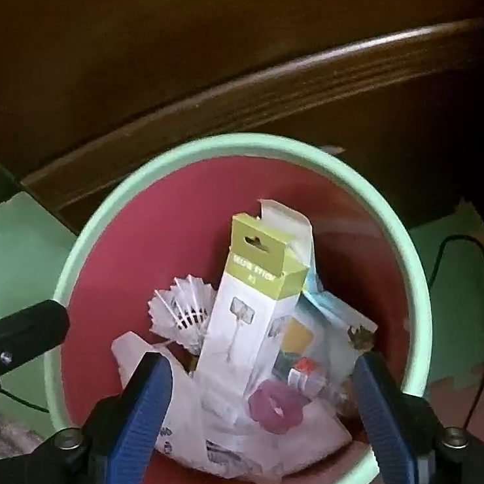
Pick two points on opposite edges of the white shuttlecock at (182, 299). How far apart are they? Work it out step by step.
Real size ≈ 5.9 cm
Edges: (171, 339), (189, 275)
Size in the image = √((189 − 171)² + (339 − 275)²) = 66 px
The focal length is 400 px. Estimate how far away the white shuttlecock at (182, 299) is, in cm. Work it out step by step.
Depth = focal length × real size / size in the image = 400 × 5.9 / 66 = 35.8 cm
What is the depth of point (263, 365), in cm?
30.7
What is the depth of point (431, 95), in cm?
28.7
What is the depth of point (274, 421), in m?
0.304
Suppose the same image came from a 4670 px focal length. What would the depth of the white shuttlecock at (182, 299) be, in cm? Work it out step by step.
Depth = focal length × real size / size in the image = 4670 × 5.9 / 66 = 417.5 cm
